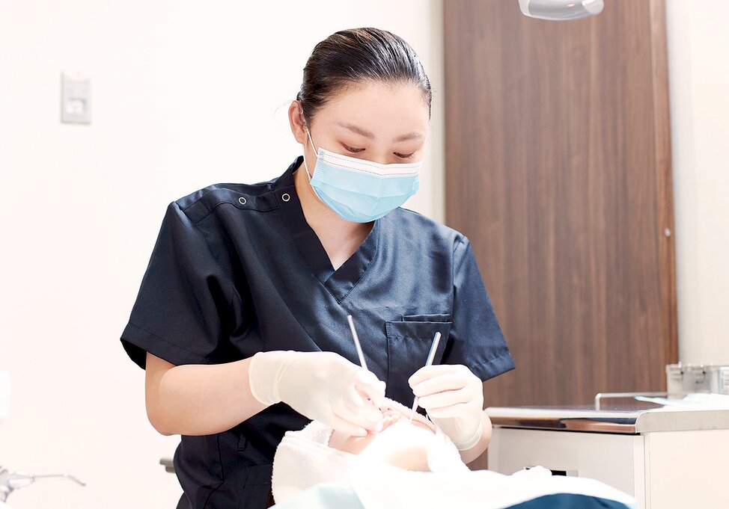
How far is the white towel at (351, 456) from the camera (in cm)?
97.4
